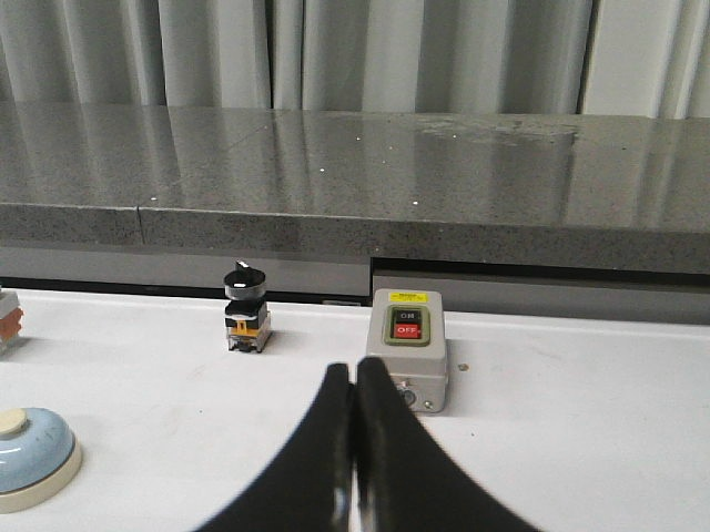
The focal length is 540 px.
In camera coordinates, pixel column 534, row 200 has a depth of 21.6 inches.
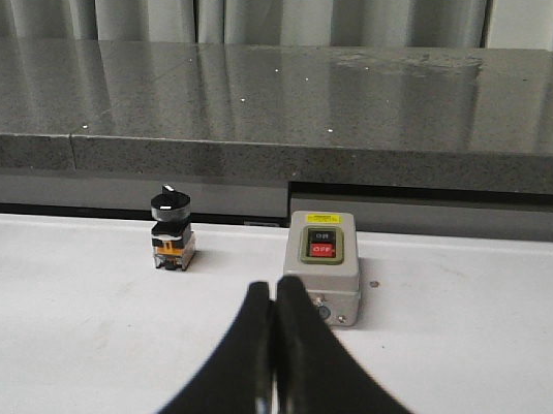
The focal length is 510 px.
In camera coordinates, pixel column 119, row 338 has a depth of 15.3 inches.
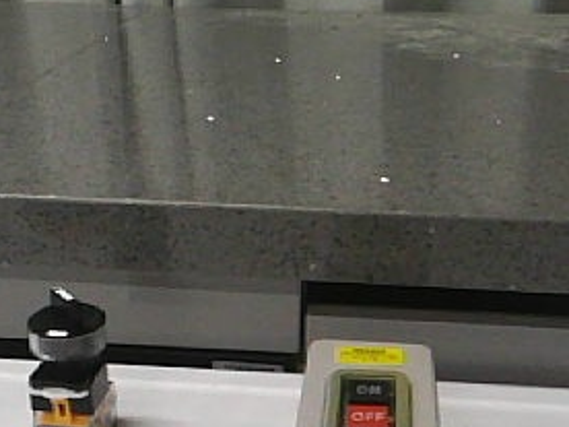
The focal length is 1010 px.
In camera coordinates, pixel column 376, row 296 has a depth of 20.7 inches.
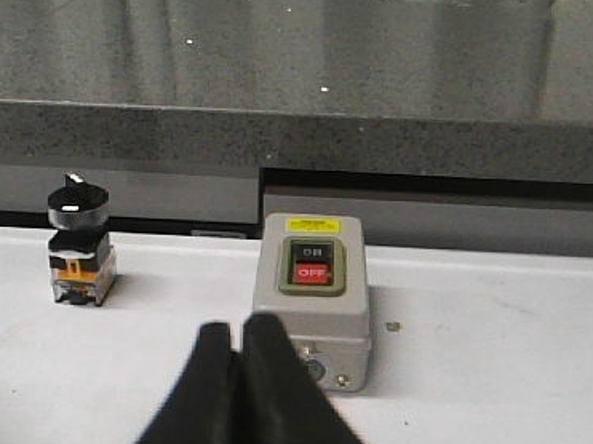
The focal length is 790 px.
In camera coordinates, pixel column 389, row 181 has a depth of 20.7 inches.
